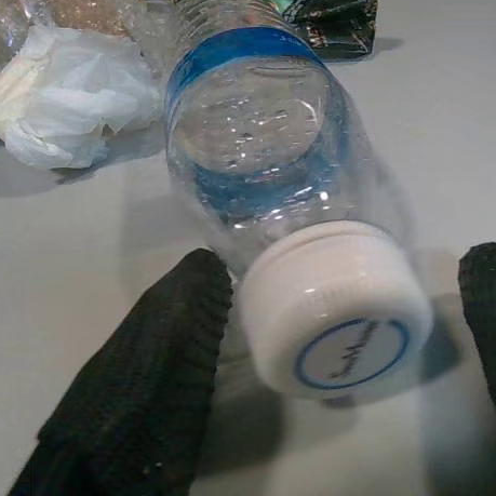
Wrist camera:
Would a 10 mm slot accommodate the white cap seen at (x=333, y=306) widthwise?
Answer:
no
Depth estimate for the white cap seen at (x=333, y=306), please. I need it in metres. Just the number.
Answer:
0.067
